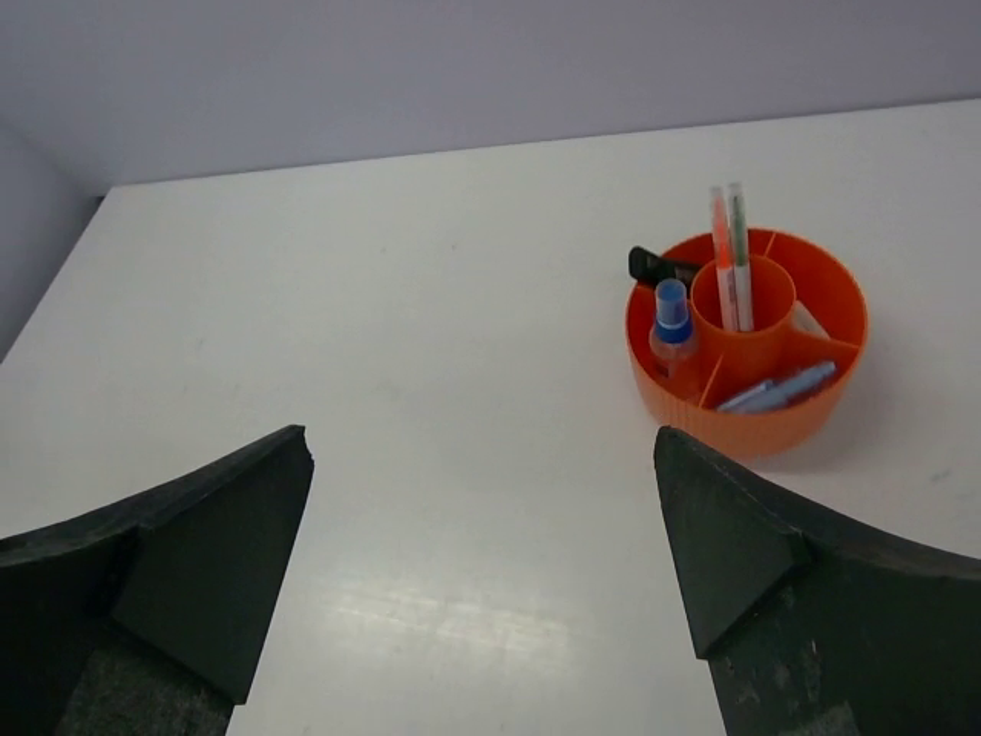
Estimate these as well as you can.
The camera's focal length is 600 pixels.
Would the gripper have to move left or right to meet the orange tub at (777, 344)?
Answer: Right.
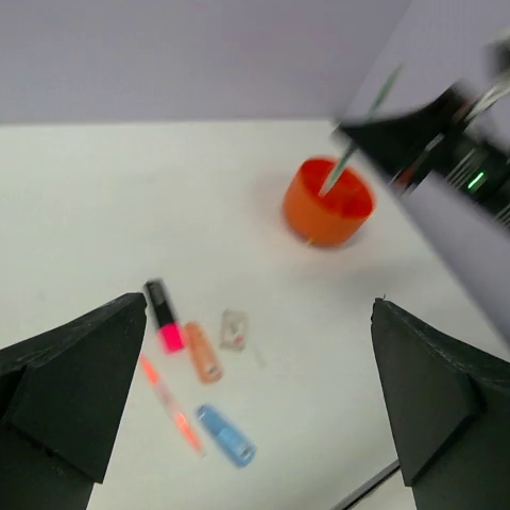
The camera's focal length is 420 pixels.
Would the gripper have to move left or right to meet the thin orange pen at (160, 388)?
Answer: Left.
